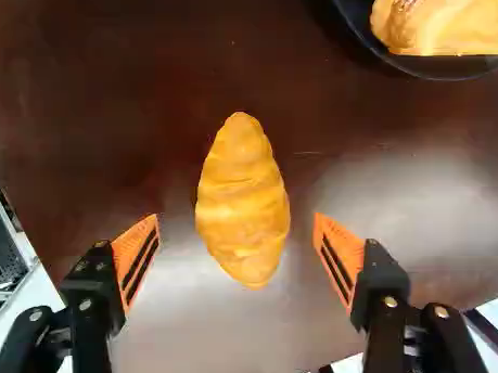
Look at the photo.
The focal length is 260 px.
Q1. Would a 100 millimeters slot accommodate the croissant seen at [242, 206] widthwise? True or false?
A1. true

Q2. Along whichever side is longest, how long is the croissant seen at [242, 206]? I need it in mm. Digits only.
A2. 118

